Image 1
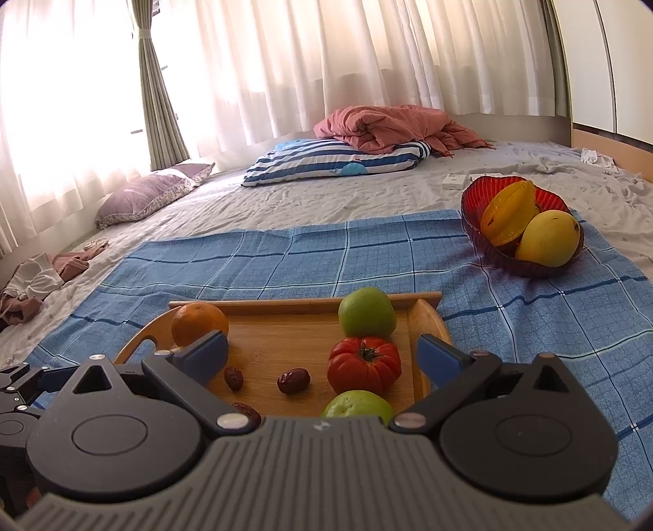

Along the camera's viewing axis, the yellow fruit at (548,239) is 31.4 cm out.
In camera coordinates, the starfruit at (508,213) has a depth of 38.4 cm.
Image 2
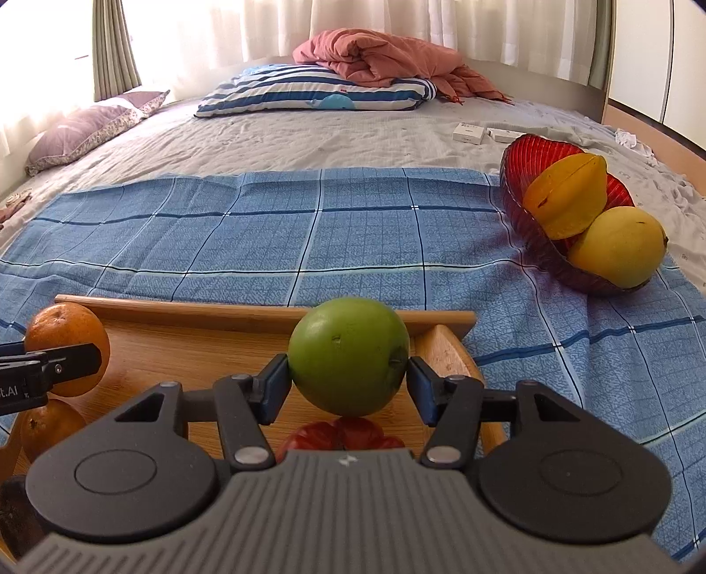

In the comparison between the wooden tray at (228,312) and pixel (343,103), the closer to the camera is the wooden tray at (228,312).
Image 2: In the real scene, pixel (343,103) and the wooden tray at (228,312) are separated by 73.1 cm, point to point.
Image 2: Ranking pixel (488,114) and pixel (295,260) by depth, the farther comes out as pixel (488,114).
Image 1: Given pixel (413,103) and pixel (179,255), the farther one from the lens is pixel (413,103).
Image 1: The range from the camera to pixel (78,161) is 100.8 cm.
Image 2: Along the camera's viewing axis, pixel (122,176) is 53.6 cm out.
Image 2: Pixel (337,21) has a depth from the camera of 103.5 cm.
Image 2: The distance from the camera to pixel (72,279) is 26.5 cm.
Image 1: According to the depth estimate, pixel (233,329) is 36.5 cm from the camera.
